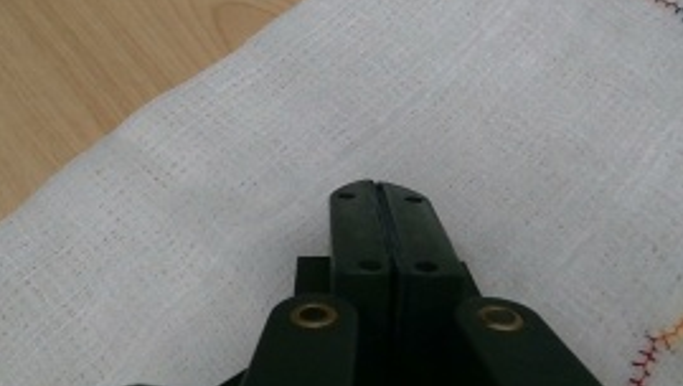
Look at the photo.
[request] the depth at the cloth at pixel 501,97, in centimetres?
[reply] 13.4 centimetres
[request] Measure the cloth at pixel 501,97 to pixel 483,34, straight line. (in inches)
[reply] 0.8 inches
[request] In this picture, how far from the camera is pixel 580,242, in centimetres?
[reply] 11.5 centimetres
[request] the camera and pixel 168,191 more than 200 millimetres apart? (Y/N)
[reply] N
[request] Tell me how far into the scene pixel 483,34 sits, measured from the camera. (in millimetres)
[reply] 143 millimetres
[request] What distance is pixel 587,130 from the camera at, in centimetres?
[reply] 12.8 centimetres
